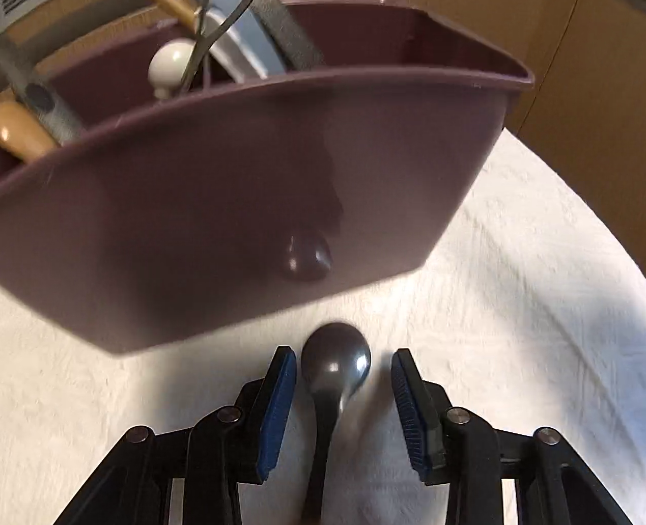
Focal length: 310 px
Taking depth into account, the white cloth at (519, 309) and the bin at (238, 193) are 0.148 m apart.
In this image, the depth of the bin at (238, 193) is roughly 0.069 m.
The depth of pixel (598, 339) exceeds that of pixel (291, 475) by 0.028 m.
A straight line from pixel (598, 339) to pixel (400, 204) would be 0.159 m long.
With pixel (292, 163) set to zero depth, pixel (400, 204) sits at 0.030 m.
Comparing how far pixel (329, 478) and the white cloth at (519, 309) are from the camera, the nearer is pixel (329, 478).
